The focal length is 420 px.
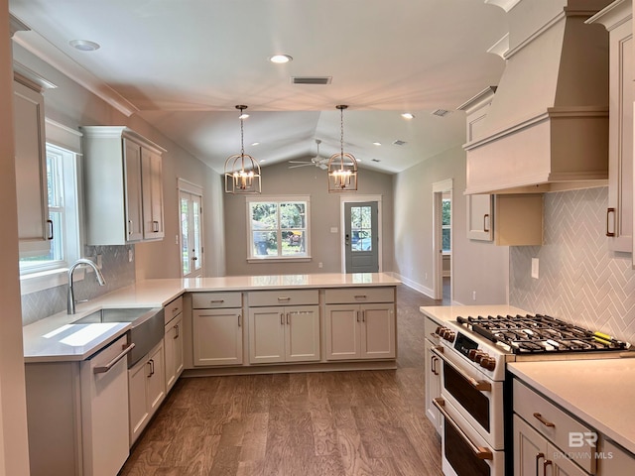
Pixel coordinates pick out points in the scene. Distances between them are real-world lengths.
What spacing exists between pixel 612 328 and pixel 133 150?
3.42 m

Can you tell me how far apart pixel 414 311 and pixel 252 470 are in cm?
458

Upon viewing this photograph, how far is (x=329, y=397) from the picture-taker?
3418 mm

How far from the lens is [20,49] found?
248 cm

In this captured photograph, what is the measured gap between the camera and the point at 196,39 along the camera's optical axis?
2561 mm

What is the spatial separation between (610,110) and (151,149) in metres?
3.48

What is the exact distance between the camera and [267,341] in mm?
3863

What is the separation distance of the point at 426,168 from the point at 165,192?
4.93 metres

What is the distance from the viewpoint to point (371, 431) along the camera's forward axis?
112 inches

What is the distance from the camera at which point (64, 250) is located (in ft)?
10.0

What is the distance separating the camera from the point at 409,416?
3051 millimetres

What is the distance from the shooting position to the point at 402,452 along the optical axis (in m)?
2.57

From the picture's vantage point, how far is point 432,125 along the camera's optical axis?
18.9 ft

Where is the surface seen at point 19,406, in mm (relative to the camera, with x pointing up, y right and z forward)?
(-509, -902, 1257)

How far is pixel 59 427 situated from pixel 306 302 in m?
2.23

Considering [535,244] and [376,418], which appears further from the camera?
[376,418]

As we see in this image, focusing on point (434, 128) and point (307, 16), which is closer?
point (307, 16)

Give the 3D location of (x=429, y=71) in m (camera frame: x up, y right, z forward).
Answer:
(1.27, 0.85, 3.18)

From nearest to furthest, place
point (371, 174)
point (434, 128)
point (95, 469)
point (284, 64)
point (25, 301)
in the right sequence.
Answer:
point (95, 469) < point (25, 301) < point (284, 64) < point (434, 128) < point (371, 174)

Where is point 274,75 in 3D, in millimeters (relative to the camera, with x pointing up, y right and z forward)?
(1257, -334, 3219)

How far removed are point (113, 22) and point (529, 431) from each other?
2830mm

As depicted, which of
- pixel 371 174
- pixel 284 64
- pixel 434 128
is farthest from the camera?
pixel 371 174

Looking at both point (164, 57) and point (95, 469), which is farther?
point (164, 57)
